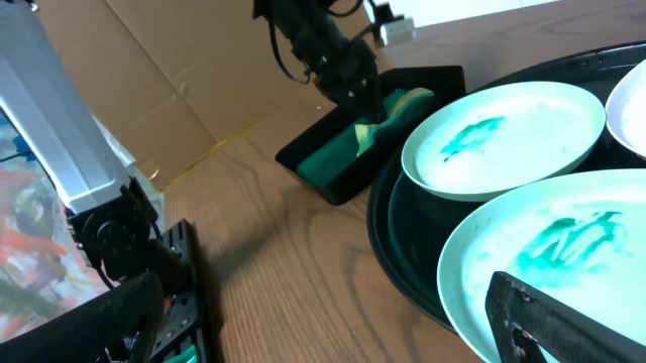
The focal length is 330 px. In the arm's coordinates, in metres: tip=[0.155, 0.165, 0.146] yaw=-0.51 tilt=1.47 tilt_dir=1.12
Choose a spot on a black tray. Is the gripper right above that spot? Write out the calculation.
Black tray: pixel (404, 232)
Where the gripper would land: below the image
Error right in the image ≈ 0.003 m
Error up in the image ≈ 0.179 m
Image right, in the arm's axes = (cos(yaw), sin(yaw)) = (cos(-0.51), sin(-0.51)) = (0.873, -0.488)
Image up, in the arm's axes = (-sin(yaw), cos(yaw)) = (0.488, 0.873)
Move = error right × image right + error up × image up = 0.003 × (0.873, -0.488) + 0.179 × (0.488, 0.873) = (0.090, 0.155) m
Target = tip + move = (0.155, 0.165) + (0.090, 0.155) = (0.245, 0.320) m
Length of the move = √(0.090² + 0.155²) = 0.179 m
Lined up (within 0.02 m)? 0.179 ≥ 0.02, so no
